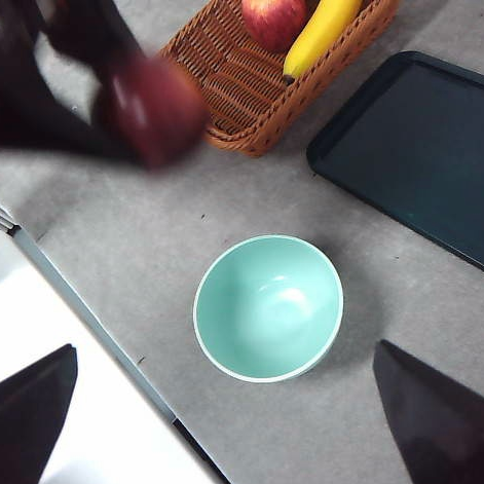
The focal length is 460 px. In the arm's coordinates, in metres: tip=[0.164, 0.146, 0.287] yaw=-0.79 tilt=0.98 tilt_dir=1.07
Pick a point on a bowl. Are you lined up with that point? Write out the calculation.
Bowl: pixel (268, 306)
Spot straight below the gripper: (363, 467)
Offset right in the image ≈ -0.061 m
Offset up in the image ≈ 0.128 m
Image right, in the arm's axes = (cos(yaw), sin(yaw)) = (cos(-0.79), sin(-0.79)) = (0.704, -0.710)
Image up, in the arm's axes = (-sin(yaw), cos(yaw)) = (0.710, 0.704)
Move = offset right × image right + offset up × image up = -0.061 × (0.704, -0.710) + 0.128 × (0.710, 0.704) = (0.048, 0.133) m
Target = tip + move = (0.164, 0.146) + (0.048, 0.133) = (0.212, 0.279) m
Length of the move = √(0.048² + 0.133²) = 0.141 m
Lined up (within 0.02 m)? 0.141 ≥ 0.02, so no
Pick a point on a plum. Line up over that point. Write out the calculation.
Plum: pixel (154, 108)
Spot straight below the gripper: (363, 467)
Offset right in the image ≈ -0.052 m
Offset up in the image ≈ 0.143 m
Image right, in the arm's axes = (cos(yaw), sin(yaw)) = (cos(-0.79), sin(-0.79)) = (0.704, -0.710)
Image up, in the arm's axes = (-sin(yaw), cos(yaw)) = (0.710, 0.704)
Move = offset right × image right + offset up × image up = -0.052 × (0.704, -0.710) + 0.143 × (0.710, 0.704) = (0.065, 0.138) m
Target = tip + move = (0.164, 0.146) + (0.065, 0.138) = (0.229, 0.284) m
Length of the move = √(0.065² + 0.138²) = 0.153 m
Lined up before the move (within 0.02 m)? 0.153 ≥ 0.02, so no
